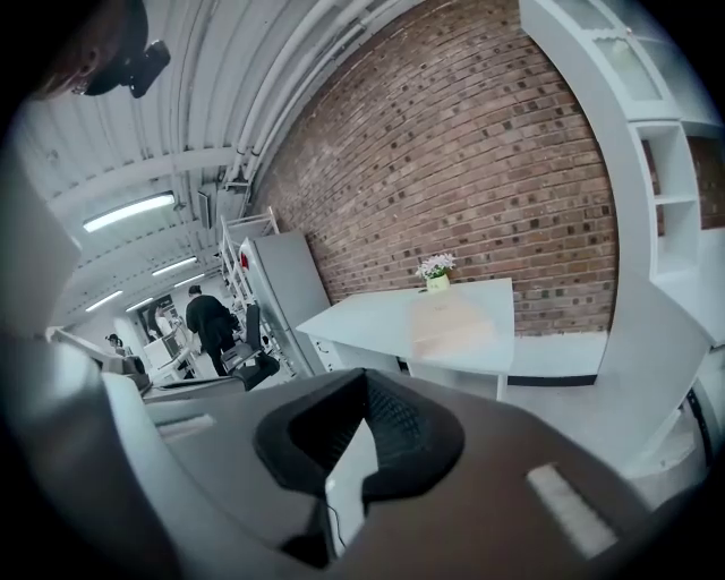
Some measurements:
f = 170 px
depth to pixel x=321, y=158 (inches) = 46
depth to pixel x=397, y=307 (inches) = 35
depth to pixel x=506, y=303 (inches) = 20
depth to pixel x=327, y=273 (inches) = 66
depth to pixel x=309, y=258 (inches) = 63
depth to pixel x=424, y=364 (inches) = 18
